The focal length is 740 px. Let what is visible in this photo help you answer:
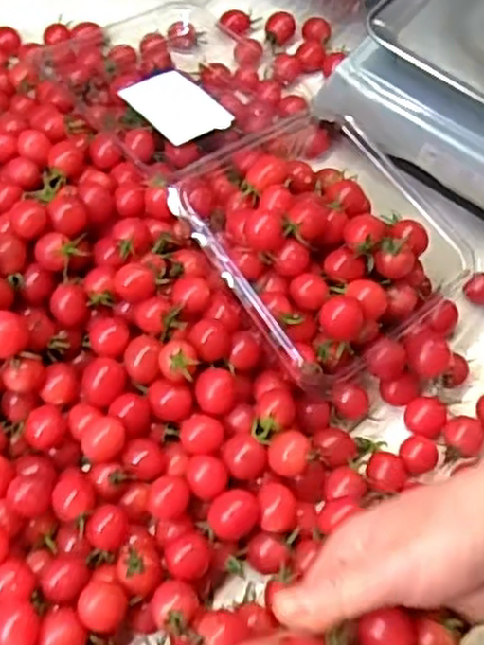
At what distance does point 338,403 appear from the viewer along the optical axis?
535mm

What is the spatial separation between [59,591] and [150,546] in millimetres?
61

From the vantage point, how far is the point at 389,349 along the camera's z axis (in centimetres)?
53.1

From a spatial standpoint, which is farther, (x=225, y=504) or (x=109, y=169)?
(x=109, y=169)

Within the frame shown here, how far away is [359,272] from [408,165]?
131 millimetres

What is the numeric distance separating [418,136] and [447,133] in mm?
23

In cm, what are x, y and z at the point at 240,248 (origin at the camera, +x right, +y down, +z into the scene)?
(-0.1, -5.1, 50.3)

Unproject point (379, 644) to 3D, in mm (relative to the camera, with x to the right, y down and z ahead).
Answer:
(61, 144, 354)

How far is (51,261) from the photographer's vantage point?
503 millimetres

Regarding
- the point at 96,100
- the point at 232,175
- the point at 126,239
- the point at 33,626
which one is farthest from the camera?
the point at 96,100

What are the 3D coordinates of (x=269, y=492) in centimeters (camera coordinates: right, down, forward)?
(1.7, 10.8, 48.9)

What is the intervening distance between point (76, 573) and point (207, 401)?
5.30 inches

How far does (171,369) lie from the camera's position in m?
0.493

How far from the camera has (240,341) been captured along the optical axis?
0.528 metres

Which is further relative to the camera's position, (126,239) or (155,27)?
(155,27)

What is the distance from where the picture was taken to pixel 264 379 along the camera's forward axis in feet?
1.745

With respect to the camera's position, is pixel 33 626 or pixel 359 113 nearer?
pixel 33 626

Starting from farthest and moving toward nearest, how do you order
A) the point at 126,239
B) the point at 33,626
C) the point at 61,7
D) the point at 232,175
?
the point at 61,7 → the point at 232,175 → the point at 126,239 → the point at 33,626

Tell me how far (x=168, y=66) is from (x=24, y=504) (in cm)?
38.2

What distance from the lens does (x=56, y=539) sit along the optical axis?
48.5 centimetres

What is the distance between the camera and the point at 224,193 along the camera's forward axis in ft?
1.868

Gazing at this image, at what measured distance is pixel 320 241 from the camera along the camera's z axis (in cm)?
52.1

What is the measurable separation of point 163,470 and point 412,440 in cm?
17.4
